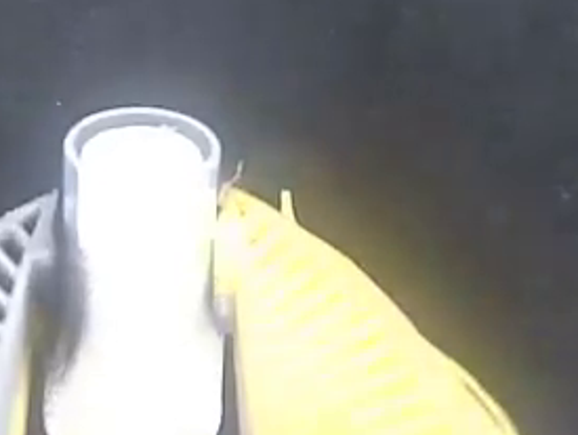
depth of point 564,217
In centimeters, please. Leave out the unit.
22.2
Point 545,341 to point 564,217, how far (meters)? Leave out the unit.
0.031
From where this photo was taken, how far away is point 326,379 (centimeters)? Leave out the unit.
10.2
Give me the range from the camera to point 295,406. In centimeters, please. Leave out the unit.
9.9
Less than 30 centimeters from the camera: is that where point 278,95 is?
yes
